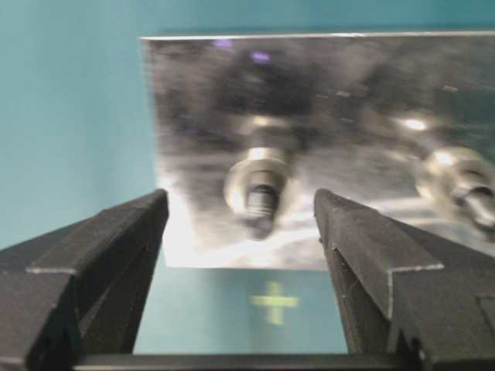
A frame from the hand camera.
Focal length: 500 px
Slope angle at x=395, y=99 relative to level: 1 deg
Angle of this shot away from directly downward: 24 deg
